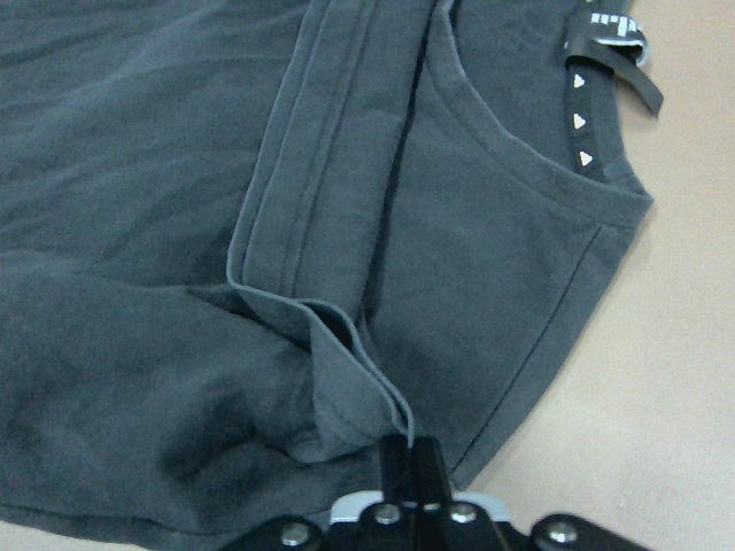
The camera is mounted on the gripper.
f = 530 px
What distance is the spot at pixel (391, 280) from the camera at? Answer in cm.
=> approx. 22.7 centimeters
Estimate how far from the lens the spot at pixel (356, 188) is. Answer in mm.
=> approx. 224 millimeters
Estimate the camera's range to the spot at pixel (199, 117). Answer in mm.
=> approx. 252 millimeters
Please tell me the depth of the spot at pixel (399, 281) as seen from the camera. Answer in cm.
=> approx. 22.6 centimeters
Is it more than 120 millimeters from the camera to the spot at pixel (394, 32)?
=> yes
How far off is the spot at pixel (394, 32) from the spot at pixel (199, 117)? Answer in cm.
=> approx. 10.3 centimeters
